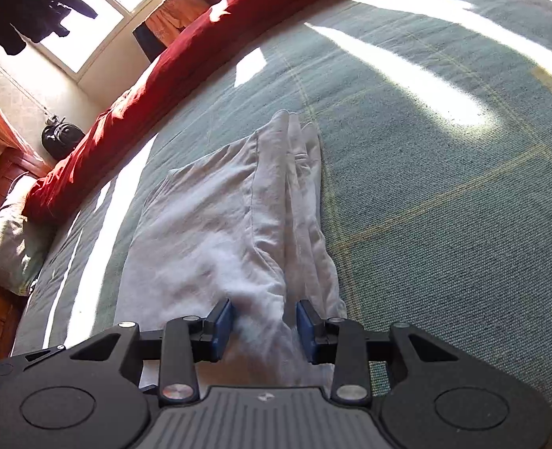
Which one is less deep in the scene, the bed located at 454,204 or point 203,147?
(a) the bed located at 454,204 (b) point 203,147
Answer: (a) the bed located at 454,204
Which one is less deep in the scene, point 38,83 or point 206,331?
(a) point 206,331 (b) point 38,83
Answer: (a) point 206,331
Which one is less deep in the scene, point 380,262 or point 117,343?
(a) point 380,262 (b) point 117,343
Answer: (b) point 117,343
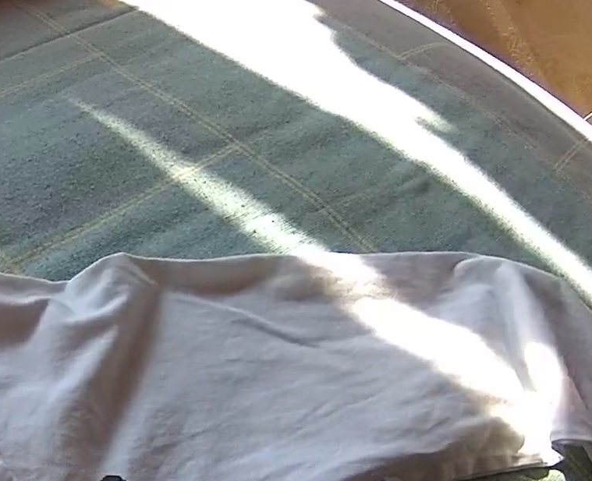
Which one is less deep in the scene, point 536,31 or point 586,466?
(a) point 536,31 (b) point 586,466
Answer: (b) point 586,466
Which one is less deep in the scene, point 330,155 or the white T-shirt located at 180,387?
(a) point 330,155 (b) the white T-shirt located at 180,387
Answer: (b) the white T-shirt located at 180,387
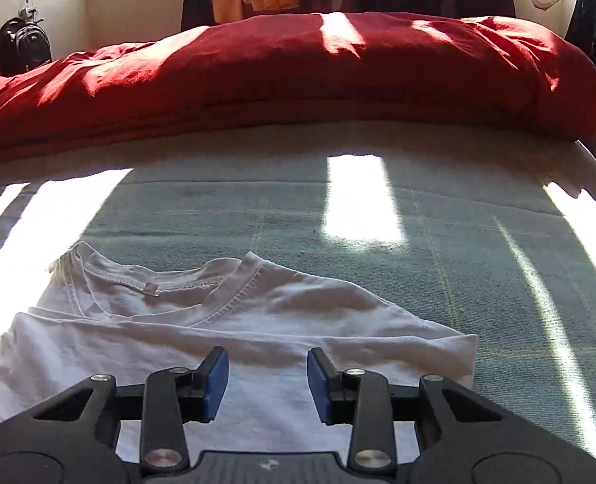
Which one is less deep in the scene, the collar located at 167,285 or the black backpack located at 22,45?
(a) the collar (b) the black backpack
Answer: (a) the collar
Which one is less deep in the scene, the green-grey cover located at 447,243 or point 146,349?
(a) the green-grey cover located at 447,243 (b) point 146,349
Answer: (b) point 146,349
